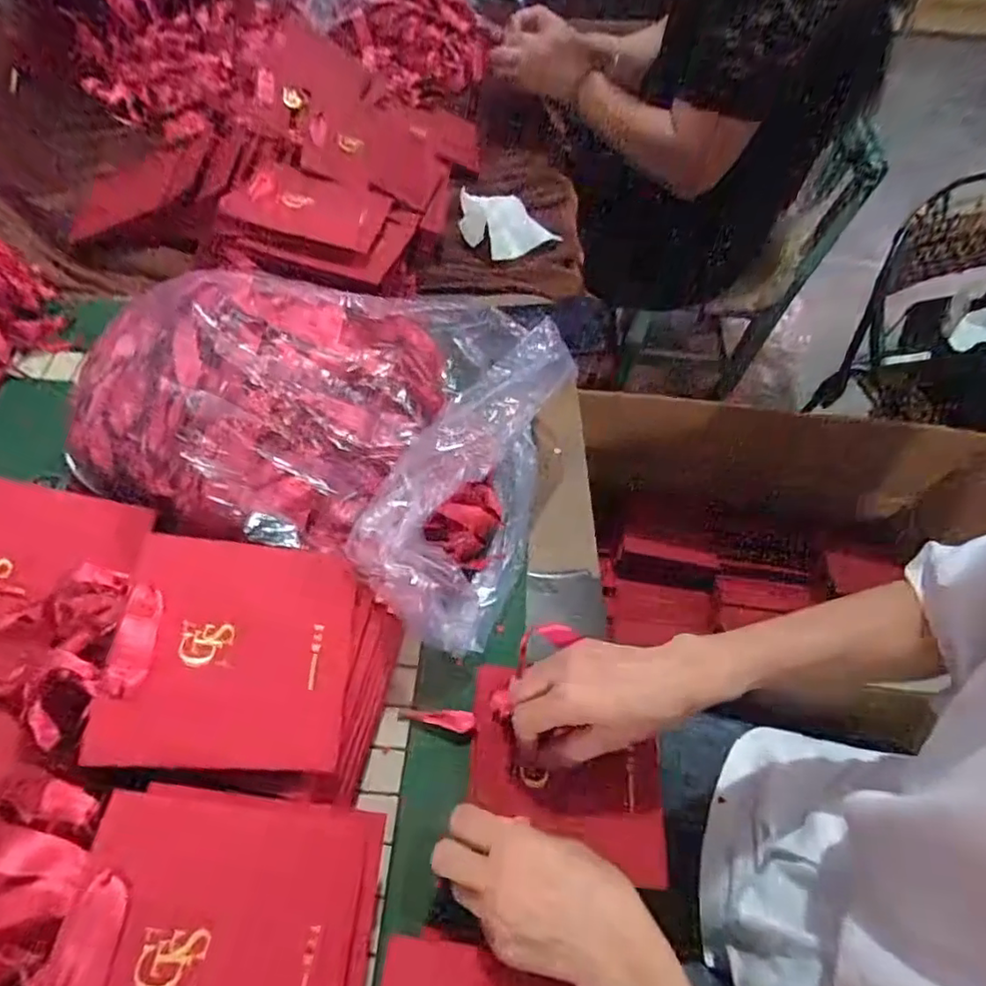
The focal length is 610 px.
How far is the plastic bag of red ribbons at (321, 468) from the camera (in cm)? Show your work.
Opposite edges: (84, 357), (527, 557)
Physical size: about 41.5 cm
Size in pixels = sqrt((527 - 84)^2 + (557 - 357)^2) = 486 px
Depth = focal length * physical size / size in pixels = 610 * 41.5 / 486 = 52.1 cm
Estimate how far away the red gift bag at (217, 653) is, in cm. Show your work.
Opposite edges: (90, 704), (344, 704)
Physical size: about 16.1 cm
Size in pixels = 344 - 90 = 254 px
Depth = focal length * physical size / size in pixels = 610 * 16.1 / 254 = 38.7 cm
